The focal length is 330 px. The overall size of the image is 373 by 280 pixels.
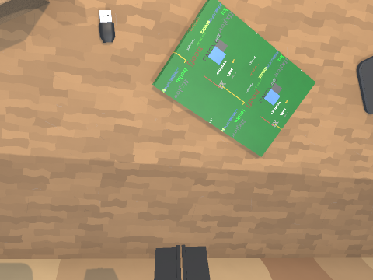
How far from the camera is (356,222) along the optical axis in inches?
20.63

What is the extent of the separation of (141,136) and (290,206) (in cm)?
24.5

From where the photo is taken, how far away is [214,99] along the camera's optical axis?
39.5cm

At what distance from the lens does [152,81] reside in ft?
1.26

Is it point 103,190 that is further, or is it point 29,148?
point 103,190

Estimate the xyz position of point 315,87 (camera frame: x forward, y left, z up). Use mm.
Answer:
(435, -170, 69)

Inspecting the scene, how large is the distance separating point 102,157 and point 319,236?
1.162 feet

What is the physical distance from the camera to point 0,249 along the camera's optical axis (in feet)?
1.32

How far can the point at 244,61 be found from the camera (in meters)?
0.39

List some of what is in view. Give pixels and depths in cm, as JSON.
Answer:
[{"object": "book", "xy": [234, 78], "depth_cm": 39.3}, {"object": "plug", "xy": [107, 26], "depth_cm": 34.6}]

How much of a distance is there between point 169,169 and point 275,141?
14.9 cm

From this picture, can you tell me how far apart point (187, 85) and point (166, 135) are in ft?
0.22

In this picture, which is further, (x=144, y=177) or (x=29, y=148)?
(x=144, y=177)

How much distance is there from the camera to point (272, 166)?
0.46 metres

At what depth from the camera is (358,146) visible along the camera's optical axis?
18.88 inches

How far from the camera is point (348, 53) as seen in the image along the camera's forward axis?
43.1cm

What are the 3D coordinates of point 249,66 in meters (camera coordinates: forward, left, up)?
(0.393, -0.075, 0.087)
